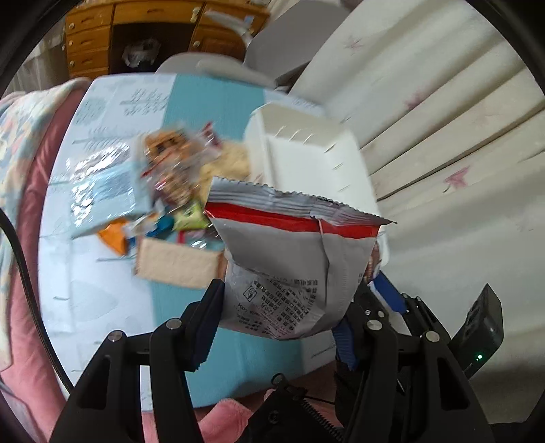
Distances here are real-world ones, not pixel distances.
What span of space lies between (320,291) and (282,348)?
297 mm

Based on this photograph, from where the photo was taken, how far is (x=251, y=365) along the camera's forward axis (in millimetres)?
287

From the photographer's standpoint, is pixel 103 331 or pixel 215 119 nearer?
pixel 103 331

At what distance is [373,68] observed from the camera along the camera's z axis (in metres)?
0.38

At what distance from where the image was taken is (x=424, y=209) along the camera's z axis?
32.2 centimetres

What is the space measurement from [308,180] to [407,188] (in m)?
0.22

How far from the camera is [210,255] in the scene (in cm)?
27.9

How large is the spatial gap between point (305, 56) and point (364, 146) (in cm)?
35.0

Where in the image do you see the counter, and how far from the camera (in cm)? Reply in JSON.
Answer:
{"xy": [102, 290], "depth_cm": 21.6}

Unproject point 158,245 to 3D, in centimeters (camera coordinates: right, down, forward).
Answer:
(-14.9, 1.9, 24.9)

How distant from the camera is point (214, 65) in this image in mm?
385

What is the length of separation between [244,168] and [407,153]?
1.069 ft

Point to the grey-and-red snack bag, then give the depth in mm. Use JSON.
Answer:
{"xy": [292, 269], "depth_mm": 79}

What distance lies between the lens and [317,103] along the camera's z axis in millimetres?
561

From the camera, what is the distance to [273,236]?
0.250 ft

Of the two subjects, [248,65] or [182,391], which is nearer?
[182,391]

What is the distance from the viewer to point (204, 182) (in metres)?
0.30

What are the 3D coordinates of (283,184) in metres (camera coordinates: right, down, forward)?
(0.023, -0.092, 0.406)

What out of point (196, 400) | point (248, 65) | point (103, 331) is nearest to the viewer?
point (103, 331)
